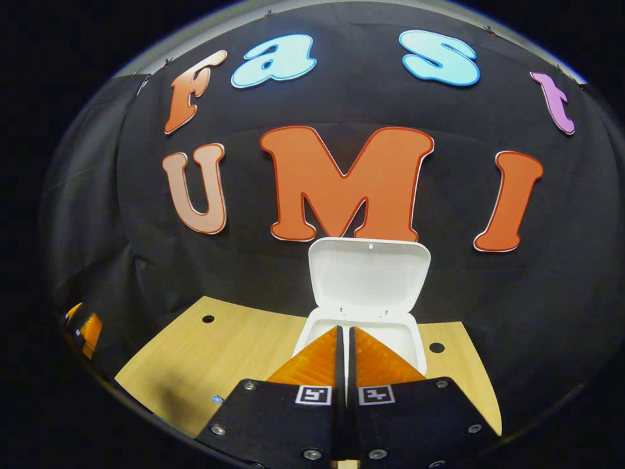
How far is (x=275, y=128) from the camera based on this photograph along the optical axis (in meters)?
0.393

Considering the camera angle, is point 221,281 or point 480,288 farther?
point 221,281

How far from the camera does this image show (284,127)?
387mm

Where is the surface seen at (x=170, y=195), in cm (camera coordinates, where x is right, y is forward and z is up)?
(-48.3, 56.8, 14.7)

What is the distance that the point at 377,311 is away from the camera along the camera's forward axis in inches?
14.10

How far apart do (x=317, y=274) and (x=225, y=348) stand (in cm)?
49.5

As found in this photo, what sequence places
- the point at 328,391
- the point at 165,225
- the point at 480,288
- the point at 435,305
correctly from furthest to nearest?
the point at 165,225 → the point at 435,305 → the point at 480,288 → the point at 328,391

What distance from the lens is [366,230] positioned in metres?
0.446

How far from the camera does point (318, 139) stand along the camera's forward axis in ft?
1.251

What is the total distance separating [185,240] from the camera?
2.077ft

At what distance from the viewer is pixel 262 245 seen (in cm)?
54.6

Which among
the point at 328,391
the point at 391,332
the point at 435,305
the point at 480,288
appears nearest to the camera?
the point at 328,391

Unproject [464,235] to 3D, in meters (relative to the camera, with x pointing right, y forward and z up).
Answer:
(0.348, 0.388, 0.000)

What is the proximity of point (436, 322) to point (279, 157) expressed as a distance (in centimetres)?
73.1

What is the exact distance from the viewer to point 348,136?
0.366 m

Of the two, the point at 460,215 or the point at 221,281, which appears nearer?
the point at 460,215

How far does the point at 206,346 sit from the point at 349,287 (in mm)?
572

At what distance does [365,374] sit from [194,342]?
0.736 meters

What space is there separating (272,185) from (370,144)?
233 mm

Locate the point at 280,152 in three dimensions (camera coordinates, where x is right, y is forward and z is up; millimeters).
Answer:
(-72, 412, 197)

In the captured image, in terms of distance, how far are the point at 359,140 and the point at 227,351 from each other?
29.55 inches

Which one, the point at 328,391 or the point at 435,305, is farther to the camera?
the point at 435,305

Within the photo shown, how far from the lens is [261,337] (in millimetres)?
606
